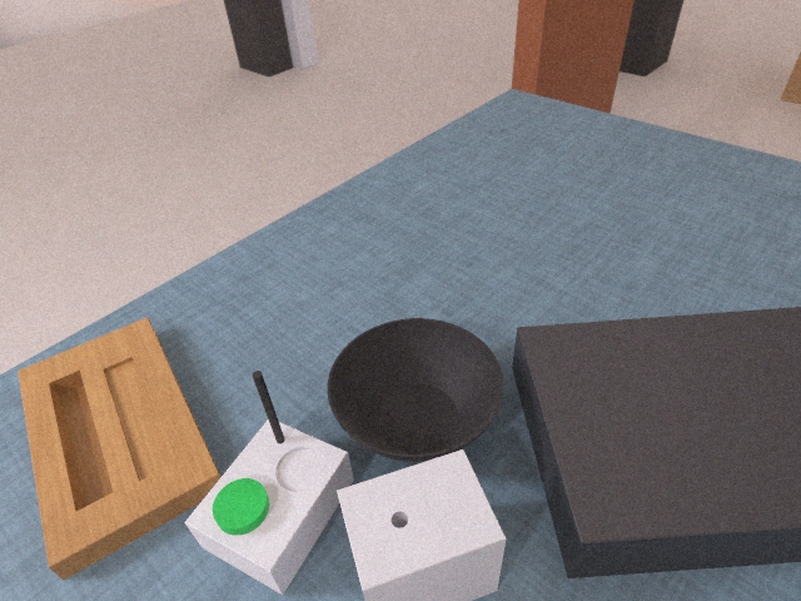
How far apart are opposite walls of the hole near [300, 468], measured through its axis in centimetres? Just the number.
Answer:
3
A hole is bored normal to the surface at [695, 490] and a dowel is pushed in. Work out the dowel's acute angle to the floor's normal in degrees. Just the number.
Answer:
0
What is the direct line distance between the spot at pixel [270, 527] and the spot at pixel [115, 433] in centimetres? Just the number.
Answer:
15
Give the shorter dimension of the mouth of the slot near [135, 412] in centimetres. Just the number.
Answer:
2
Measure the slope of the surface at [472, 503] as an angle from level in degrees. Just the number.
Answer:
0
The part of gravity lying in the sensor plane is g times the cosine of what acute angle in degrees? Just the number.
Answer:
42
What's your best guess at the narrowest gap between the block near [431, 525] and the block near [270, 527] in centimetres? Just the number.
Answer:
2
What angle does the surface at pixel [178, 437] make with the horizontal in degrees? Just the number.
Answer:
0
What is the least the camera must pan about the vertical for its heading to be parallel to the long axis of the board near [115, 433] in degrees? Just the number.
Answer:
31
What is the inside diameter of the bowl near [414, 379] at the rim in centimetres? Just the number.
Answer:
12
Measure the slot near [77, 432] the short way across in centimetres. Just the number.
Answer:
2
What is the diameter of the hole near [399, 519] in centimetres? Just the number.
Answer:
1
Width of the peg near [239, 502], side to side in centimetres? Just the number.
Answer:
3
